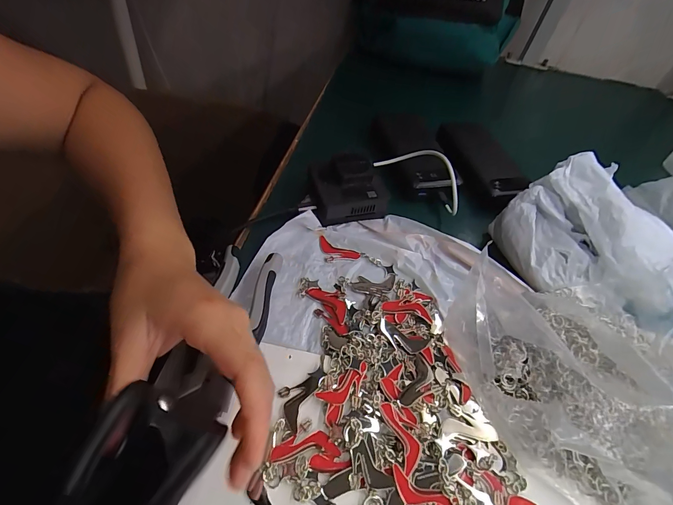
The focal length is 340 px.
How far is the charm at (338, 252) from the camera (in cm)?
35.1
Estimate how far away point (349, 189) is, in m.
0.357
